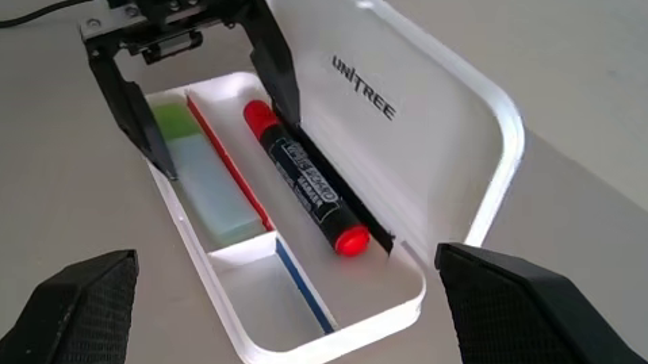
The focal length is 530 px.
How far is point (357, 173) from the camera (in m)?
0.273
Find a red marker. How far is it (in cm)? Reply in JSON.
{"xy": [349, 237], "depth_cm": 24.9}
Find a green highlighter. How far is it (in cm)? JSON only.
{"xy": [232, 221], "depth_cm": 26.4}
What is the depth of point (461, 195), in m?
0.208
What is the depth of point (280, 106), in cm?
29.2
